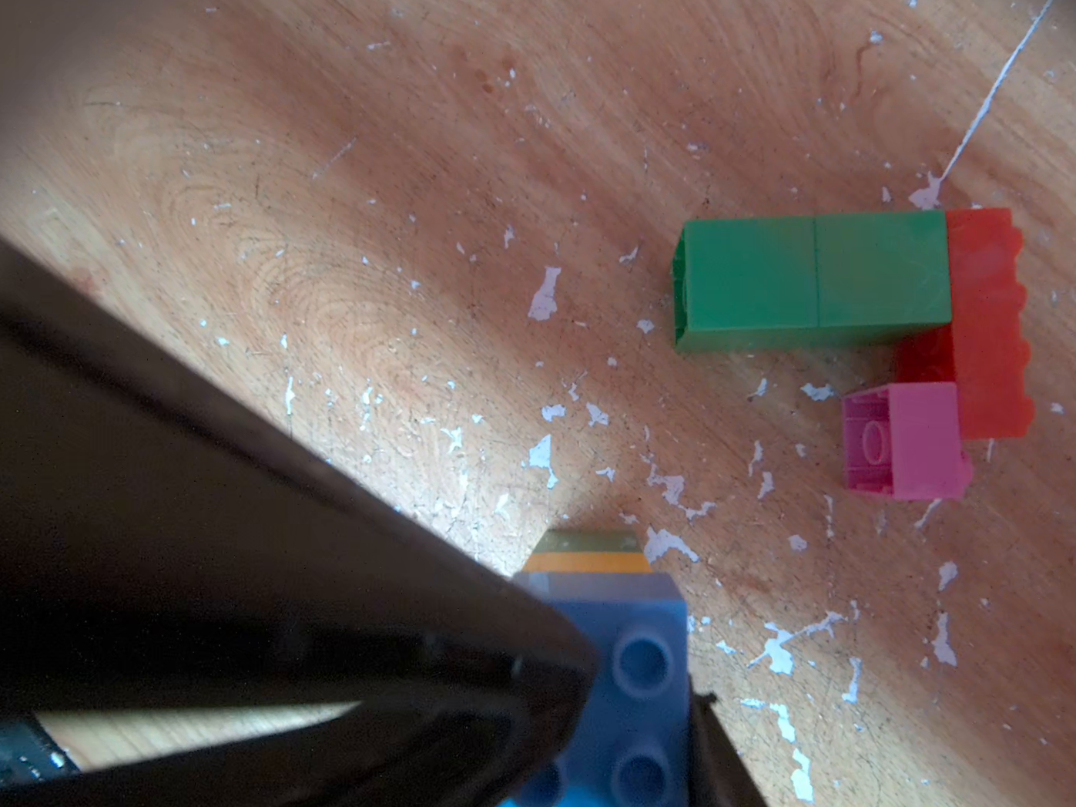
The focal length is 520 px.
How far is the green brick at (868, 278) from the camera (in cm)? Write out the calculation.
True span ≈ 3.8 cm
Edges: (818, 281), (948, 274)
Span in the image = √((948 - 818)² + (281 - 274)²) = 130 px
Depth = focal length × true span / span in the image = 520 × 3.8 / 130 = 15.2 cm
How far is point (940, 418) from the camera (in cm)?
14.9
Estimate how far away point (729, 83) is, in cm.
18.8
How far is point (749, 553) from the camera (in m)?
0.178
